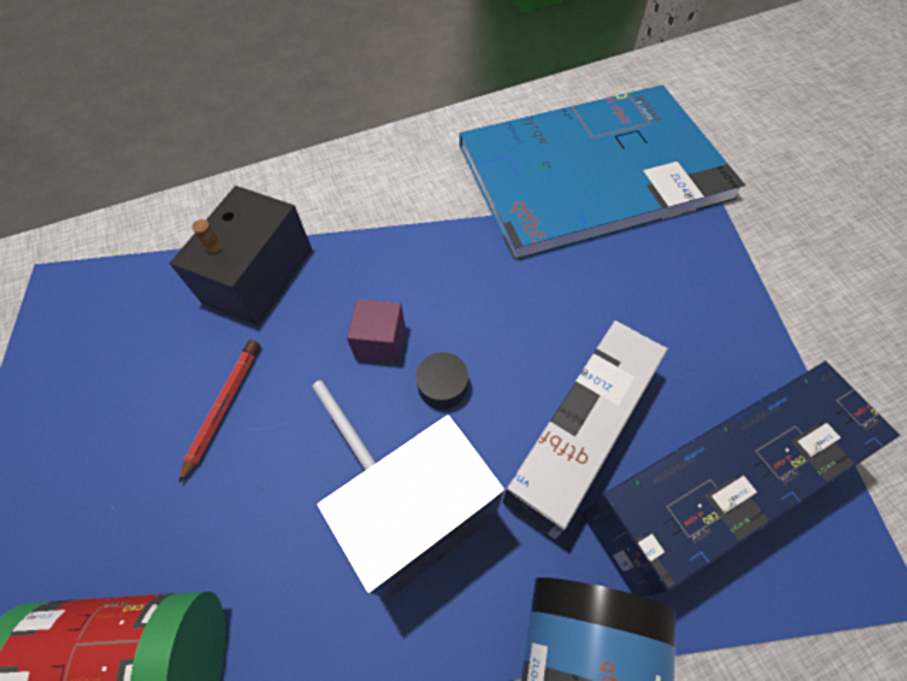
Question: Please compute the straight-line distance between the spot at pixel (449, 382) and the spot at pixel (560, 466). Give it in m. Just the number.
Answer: 0.085

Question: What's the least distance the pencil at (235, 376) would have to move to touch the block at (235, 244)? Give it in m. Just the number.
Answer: 0.015

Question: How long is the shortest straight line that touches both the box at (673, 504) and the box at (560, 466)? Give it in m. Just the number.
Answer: 0.006

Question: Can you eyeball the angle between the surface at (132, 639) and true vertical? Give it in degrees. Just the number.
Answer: 70

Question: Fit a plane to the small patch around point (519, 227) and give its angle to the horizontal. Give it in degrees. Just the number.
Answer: 0

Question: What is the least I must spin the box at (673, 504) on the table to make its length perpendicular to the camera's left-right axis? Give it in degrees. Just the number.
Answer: 63

